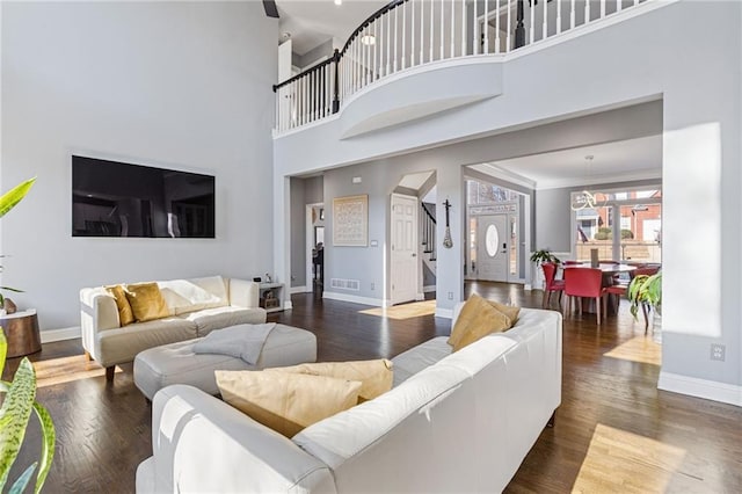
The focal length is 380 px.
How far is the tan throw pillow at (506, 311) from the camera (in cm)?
245.5
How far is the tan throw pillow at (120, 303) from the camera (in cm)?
352.5
